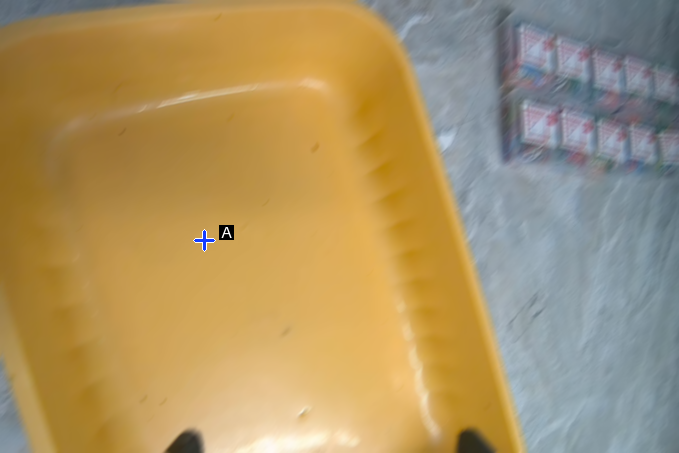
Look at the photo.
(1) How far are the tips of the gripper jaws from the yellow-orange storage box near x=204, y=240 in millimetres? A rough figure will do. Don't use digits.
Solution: one hundred eighty-seven millimetres
